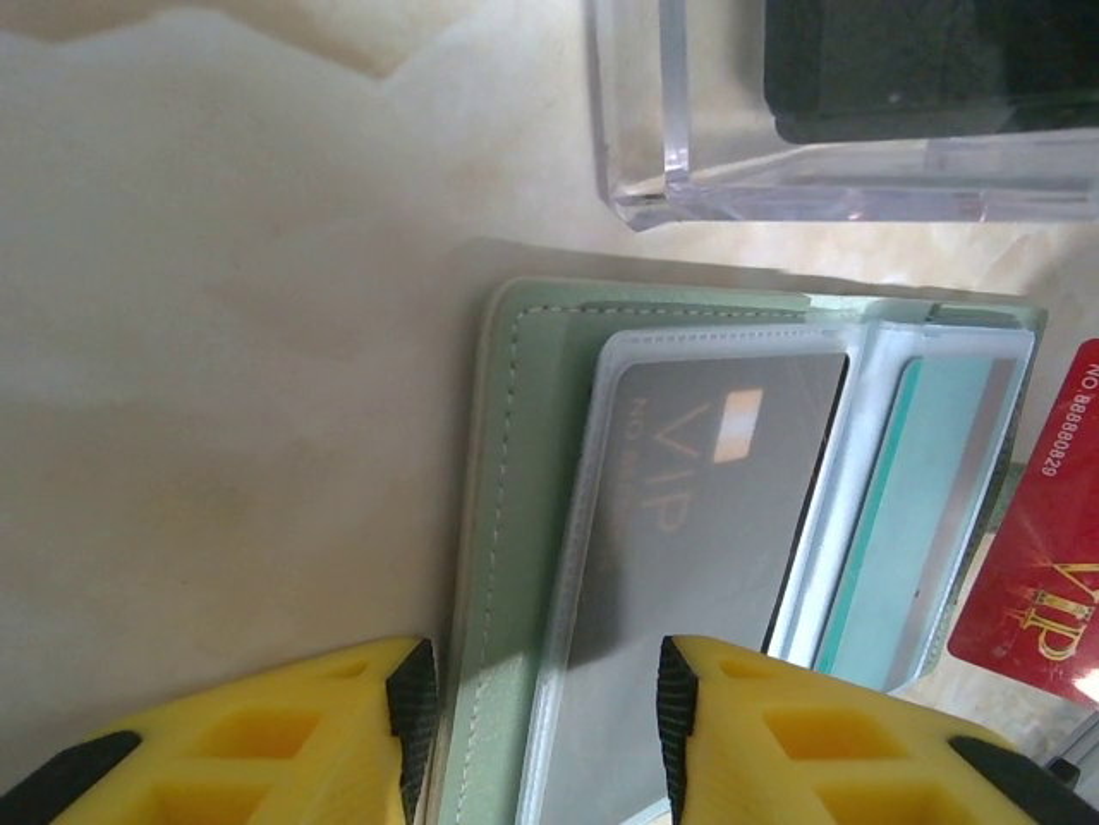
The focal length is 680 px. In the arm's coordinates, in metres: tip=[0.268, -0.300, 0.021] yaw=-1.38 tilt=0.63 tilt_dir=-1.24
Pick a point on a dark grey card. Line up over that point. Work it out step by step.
Dark grey card: at (706, 499)
Going straight down, the gripper lands at: (537, 658)
Offset right in the picture ≈ 0.030 m
Offset up in the picture ≈ 0.018 m
Picture right, in the arm's axes = (cos(yaw), sin(yaw)) = (cos(-1.38), sin(-1.38)) = (0.190, -0.982)
Picture up, in the arm's axes = (-sin(yaw), cos(yaw)) = (0.982, 0.190)
Move = offset right × picture right + offset up × picture up = 0.030 × (0.190, -0.982) + 0.018 × (0.982, 0.190) = (0.023, -0.026) m
Goal = tip + move = (0.268, -0.300) + (0.023, -0.026) = (0.291, -0.326) m
Distance to move = √(0.023² + (-0.026)²) = 0.035 m
Lined up before moving (within 0.02 m)? 0.035 ≥ 0.02, so no
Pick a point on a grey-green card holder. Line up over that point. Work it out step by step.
Grey-green card holder: at (516, 514)
Going straight down, the gripper lands at: (537, 658)
Offset right in the picture ≈ -0.002 m
Offset up in the picture ≈ 0.023 m
Picture right, in the arm's axes = (cos(yaw), sin(yaw)) = (cos(-1.38), sin(-1.38)) = (0.190, -0.982)
Picture up, in the arm's axes = (-sin(yaw), cos(yaw)) = (0.982, 0.190)
Move = offset right × picture right + offset up × picture up = -0.002 × (0.190, -0.982) + 0.023 × (0.982, 0.190) = (0.022, 0.006) m
Goal = tip + move = (0.268, -0.300) + (0.022, 0.006) = (0.290, -0.294) m
Distance to move = √(0.022² + 0.006²) = 0.023 m
Lined up before moving (within 0.02 m)? 0.023 ≥ 0.02, so no
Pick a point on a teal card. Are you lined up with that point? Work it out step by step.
Teal card: at (928, 514)
Going straight down, the gripper lands at: (537, 658)
Offset right in the picture ≈ 0.109 m
Offset up in the picture ≈ -0.011 m, after correcting for the viewing angle (in raw pixels, the point is above the landing spot)
Picture right, in the arm's axes = (cos(yaw), sin(yaw)) = (cos(-1.38), sin(-1.38)) = (0.190, -0.982)
Picture up, in the arm's axes = (-sin(yaw), cos(yaw)) = (0.982, 0.190)
Move = offset right × picture right + offset up × picture up = 0.109 × (0.190, -0.982) + (-0.011) × (0.982, 0.190) = (0.010, -0.109) m
Goal = tip + move = (0.268, -0.300) + (0.010, -0.109) = (0.278, -0.409) m
Distance to move = √(0.010² + (-0.109)²) = 0.109 m
Lined up (within 0.02 m)? 0.109 ≥ 0.02, so no
